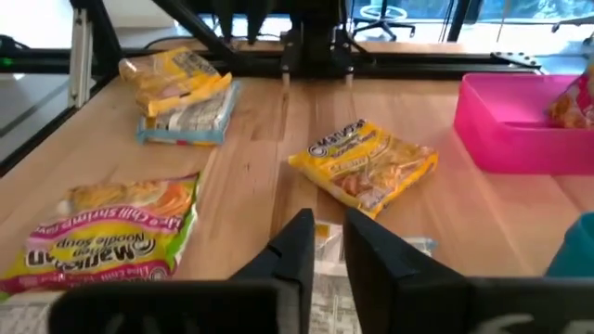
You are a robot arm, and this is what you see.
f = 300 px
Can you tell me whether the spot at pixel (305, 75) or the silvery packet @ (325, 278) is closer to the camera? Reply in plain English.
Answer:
The silvery packet @ (325, 278) is closer to the camera.
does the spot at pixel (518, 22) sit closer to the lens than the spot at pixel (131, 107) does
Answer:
Nope
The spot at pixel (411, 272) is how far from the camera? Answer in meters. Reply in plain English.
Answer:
Around 0.061 m.
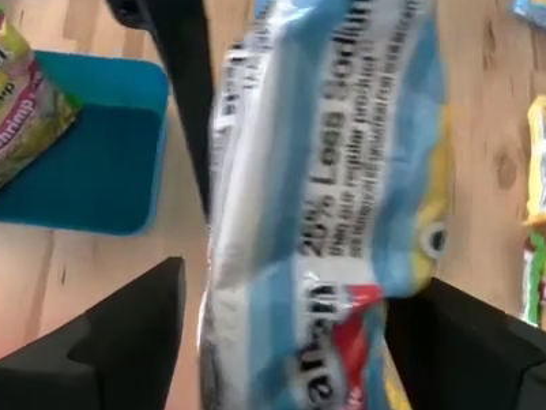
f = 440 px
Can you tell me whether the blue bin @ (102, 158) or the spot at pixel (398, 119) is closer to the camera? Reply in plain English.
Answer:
The spot at pixel (398, 119) is closer to the camera.
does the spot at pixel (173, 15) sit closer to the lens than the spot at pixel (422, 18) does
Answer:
Nope
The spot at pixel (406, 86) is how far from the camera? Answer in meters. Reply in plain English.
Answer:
Around 0.070 m.
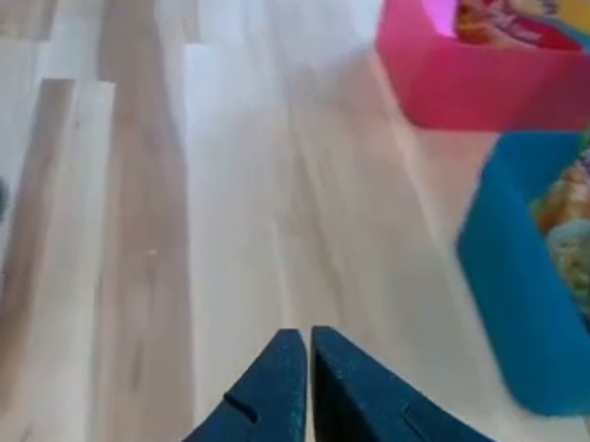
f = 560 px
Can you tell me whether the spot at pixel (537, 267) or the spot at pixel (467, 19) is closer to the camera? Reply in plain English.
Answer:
The spot at pixel (537, 267) is closer to the camera.
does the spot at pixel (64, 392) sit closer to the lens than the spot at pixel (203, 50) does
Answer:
Yep
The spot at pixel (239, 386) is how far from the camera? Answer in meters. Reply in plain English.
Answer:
Around 0.076 m.
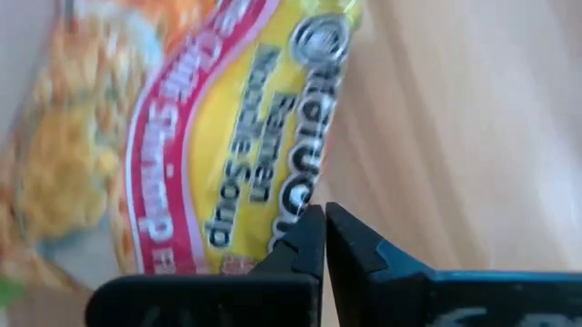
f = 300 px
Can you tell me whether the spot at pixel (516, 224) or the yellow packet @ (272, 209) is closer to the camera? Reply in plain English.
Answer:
The yellow packet @ (272, 209) is closer to the camera.
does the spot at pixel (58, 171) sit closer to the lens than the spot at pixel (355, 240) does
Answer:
Nope
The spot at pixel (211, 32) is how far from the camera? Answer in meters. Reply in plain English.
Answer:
Around 0.113 m.
